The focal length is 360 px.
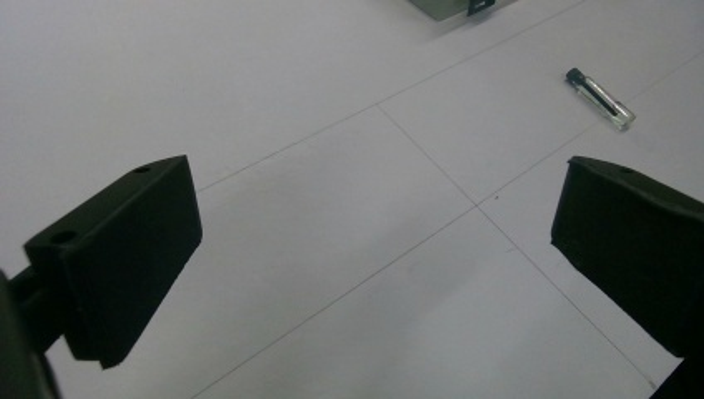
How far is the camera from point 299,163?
21.0 centimetres

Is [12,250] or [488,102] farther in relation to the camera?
[488,102]

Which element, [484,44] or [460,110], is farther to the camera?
[484,44]

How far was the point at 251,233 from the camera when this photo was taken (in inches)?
7.34

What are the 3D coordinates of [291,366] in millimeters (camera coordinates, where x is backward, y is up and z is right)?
(-154, -71, -26)

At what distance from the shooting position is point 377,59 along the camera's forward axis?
0.851 ft

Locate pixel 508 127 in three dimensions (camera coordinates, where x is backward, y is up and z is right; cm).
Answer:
(-22.8, 4.6, 9.9)

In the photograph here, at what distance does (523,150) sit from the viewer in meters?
0.218

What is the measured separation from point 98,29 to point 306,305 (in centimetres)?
26.8

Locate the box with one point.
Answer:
[449, 5]

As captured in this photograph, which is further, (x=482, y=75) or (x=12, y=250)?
(x=482, y=75)

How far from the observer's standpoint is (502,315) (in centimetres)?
16.7

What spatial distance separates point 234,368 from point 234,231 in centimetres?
6.5

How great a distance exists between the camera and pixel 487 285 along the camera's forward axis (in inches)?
6.86

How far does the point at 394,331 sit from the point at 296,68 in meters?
0.185

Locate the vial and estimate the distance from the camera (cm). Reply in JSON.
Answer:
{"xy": [600, 98], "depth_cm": 23.7}

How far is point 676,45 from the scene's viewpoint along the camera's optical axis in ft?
0.900

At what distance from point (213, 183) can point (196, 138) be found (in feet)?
0.120

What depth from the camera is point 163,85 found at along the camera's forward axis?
0.790 ft
